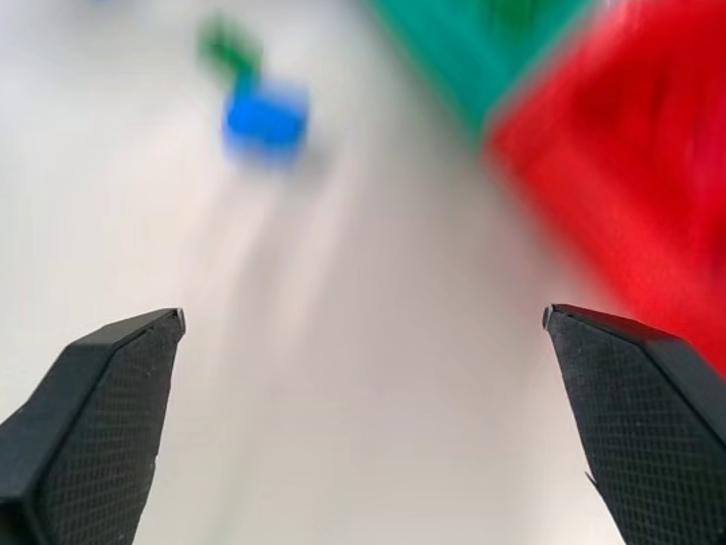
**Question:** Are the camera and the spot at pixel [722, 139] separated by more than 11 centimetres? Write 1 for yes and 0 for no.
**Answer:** 1

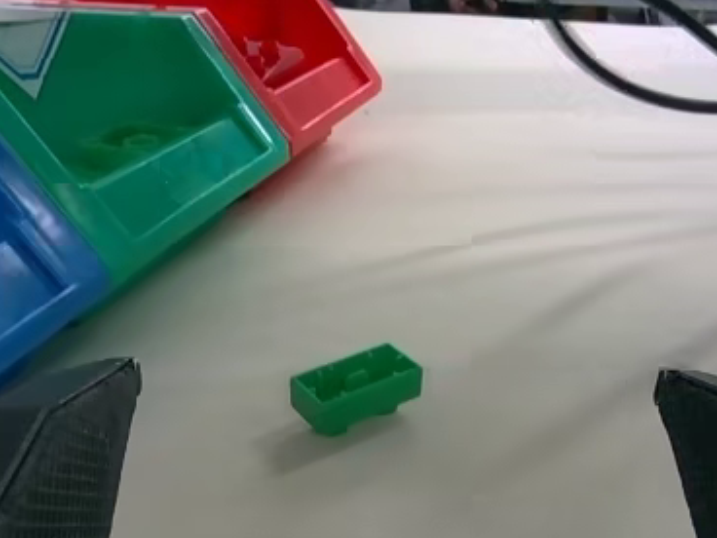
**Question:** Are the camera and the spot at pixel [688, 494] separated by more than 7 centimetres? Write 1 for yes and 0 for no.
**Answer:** 1

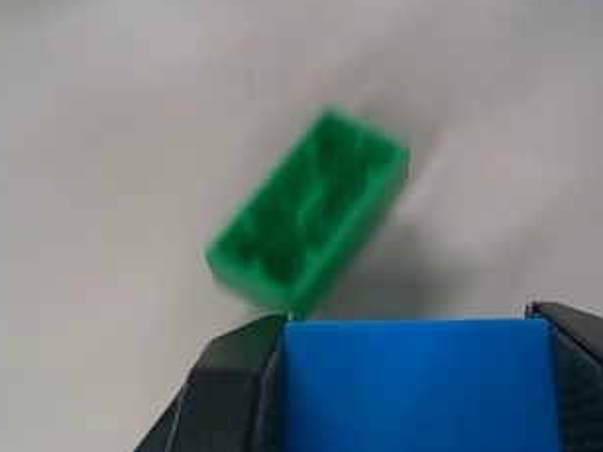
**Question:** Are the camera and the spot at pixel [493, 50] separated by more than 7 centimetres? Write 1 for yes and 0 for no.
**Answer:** 1

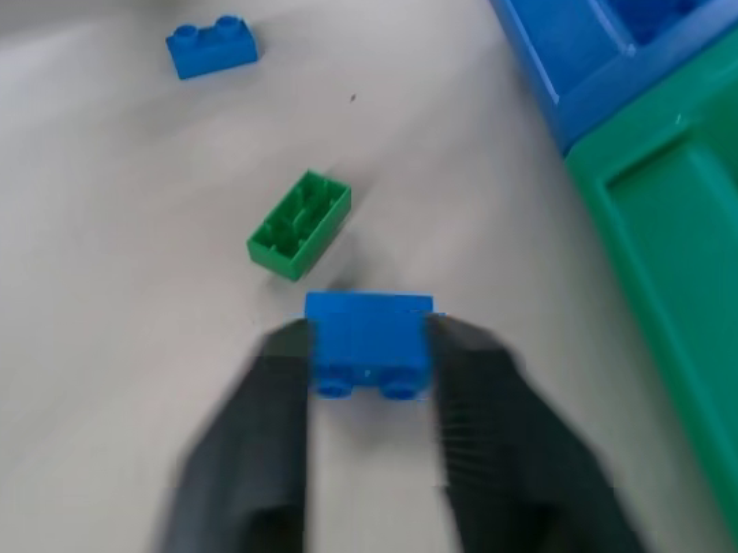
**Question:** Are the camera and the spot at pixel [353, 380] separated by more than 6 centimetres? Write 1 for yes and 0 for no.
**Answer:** 1

